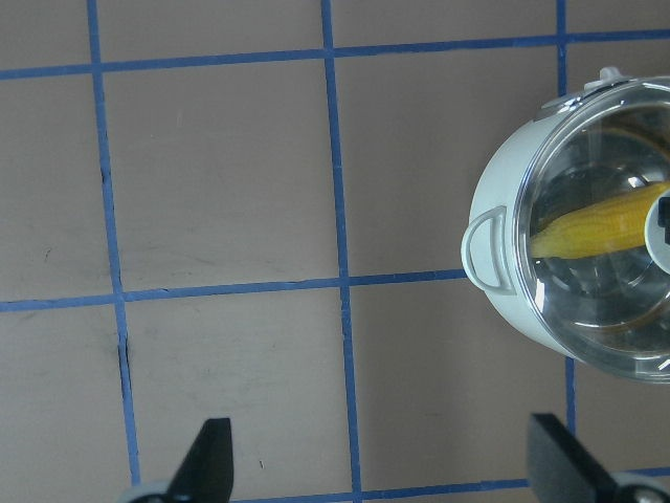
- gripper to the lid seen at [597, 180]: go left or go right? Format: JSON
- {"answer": "right"}
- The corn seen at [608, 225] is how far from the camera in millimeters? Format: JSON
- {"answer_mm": 421}
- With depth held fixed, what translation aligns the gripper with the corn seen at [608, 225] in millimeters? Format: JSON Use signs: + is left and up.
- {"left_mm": -223, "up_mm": 53}
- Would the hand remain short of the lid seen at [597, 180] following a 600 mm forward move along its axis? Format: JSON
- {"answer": false}
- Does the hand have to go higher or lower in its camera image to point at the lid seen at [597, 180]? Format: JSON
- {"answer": "up"}
